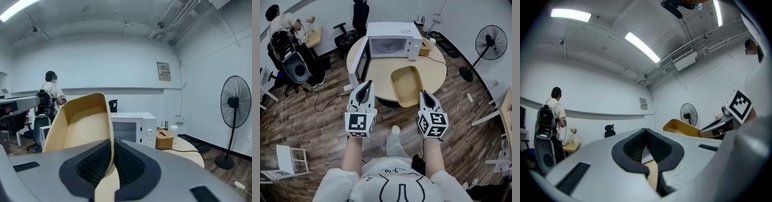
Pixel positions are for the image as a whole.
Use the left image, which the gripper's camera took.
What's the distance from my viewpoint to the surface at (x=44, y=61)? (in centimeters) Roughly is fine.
Roughly 145 cm.
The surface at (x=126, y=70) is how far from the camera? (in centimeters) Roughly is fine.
Approximately 198 cm.
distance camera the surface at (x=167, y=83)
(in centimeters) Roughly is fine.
The depth is 226 cm.
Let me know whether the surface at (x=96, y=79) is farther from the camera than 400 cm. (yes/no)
no
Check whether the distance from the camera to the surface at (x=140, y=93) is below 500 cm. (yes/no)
yes
